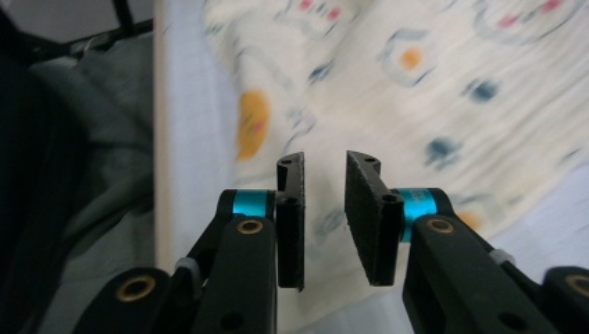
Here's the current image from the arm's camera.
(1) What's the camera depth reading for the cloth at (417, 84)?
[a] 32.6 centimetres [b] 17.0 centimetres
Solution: b
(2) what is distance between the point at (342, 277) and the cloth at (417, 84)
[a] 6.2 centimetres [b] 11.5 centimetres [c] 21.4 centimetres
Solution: b
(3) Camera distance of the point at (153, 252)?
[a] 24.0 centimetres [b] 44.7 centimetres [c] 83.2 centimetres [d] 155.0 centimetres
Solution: a
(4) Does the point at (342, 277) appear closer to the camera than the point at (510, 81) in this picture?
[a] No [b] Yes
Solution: b
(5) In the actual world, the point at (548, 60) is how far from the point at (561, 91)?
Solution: 2.3 centimetres
